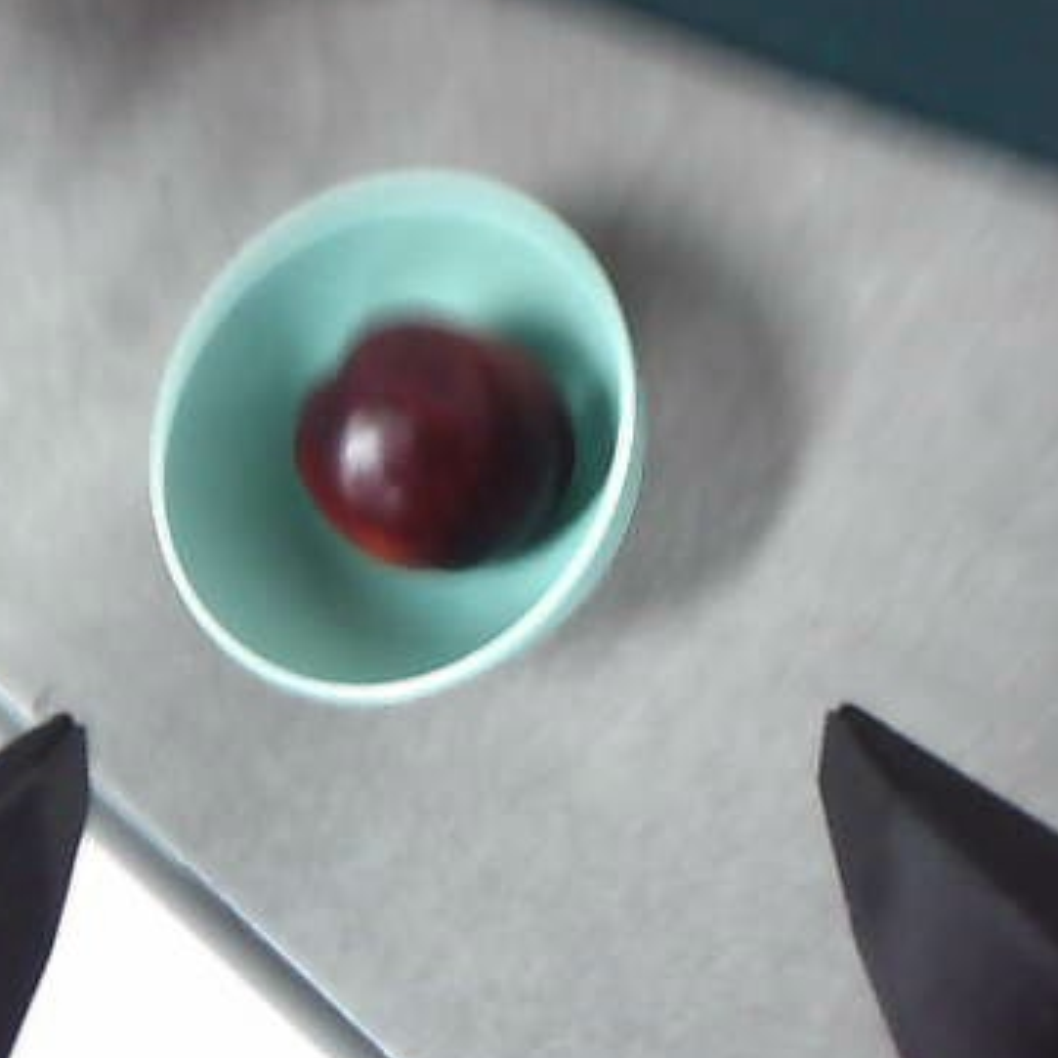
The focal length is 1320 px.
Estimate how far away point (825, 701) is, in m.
0.29
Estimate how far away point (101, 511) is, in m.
0.39
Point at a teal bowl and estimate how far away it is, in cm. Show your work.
Position in the image: (344, 628)
Opposite edges: (395, 174), (395, 698)
Apparent size = 698 − 174 = 524 px
True size ≈ 12.1 cm
Distance from the camera = focal length × true size / apparent size = 1320 × 12.1 / 524 = 30.5 cm
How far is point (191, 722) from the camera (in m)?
0.36
